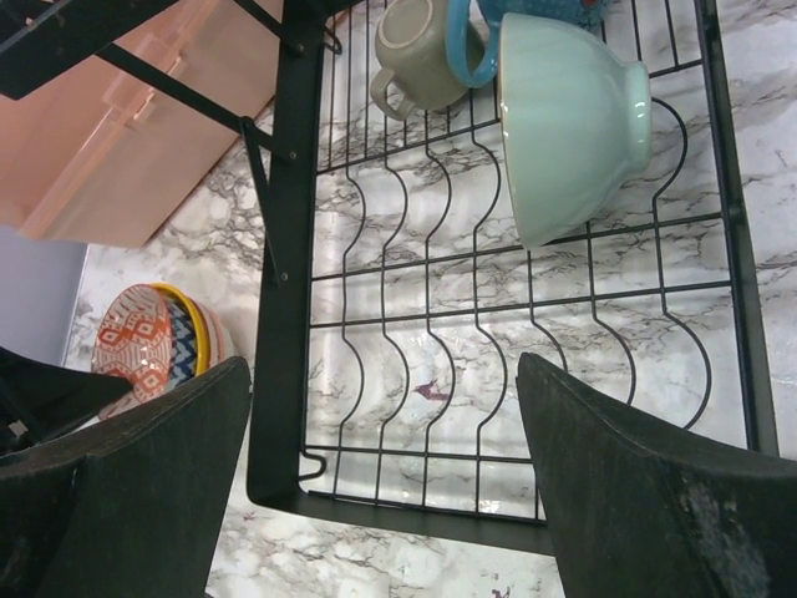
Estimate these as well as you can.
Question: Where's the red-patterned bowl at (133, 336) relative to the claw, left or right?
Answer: Left, that's it.

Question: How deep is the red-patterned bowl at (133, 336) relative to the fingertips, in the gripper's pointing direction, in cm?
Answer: It's 15.5 cm.

